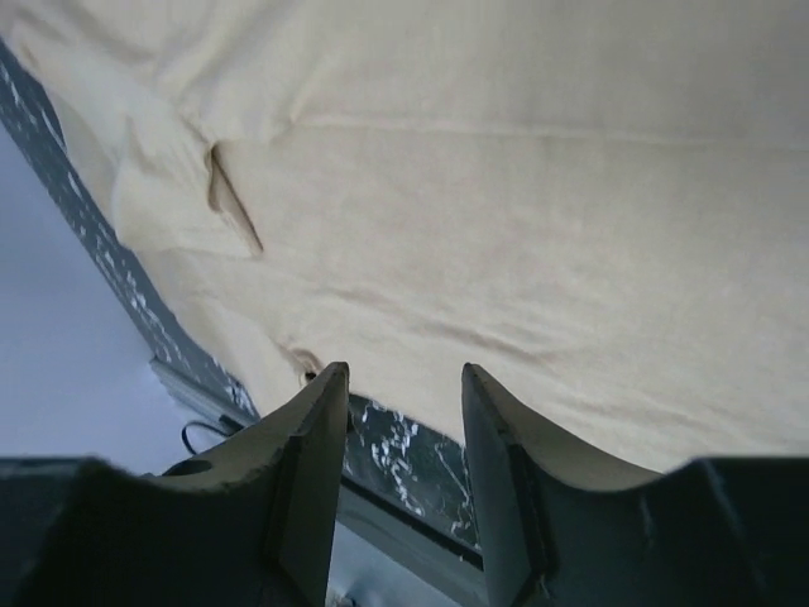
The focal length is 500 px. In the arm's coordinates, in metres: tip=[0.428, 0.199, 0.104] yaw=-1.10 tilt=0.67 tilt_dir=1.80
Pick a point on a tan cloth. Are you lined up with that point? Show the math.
Tan cloth: pixel (549, 192)
Where the gripper would land if it went straight down: (539, 238)
Offset right in the image ≈ 0.001 m
Offset up in the image ≈ 0.021 m
Image right, in the arm's axes = (cos(yaw), sin(yaw)) = (cos(-1.10), sin(-1.10)) = (0.454, -0.891)
Image up, in the arm's axes = (-sin(yaw), cos(yaw)) = (0.891, 0.454)
Move = offset right × image right + offset up × image up = 0.001 × (0.454, -0.891) + 0.021 × (0.891, 0.454) = (0.019, 0.009) m
New position = tip + move = (0.428, 0.199) + (0.019, 0.009) = (0.447, 0.208) m
Length of the move = √(0.019² + 0.009²) = 0.021 m
Lined up (within 0.02 m)? 0.021 ≥ 0.02, so no
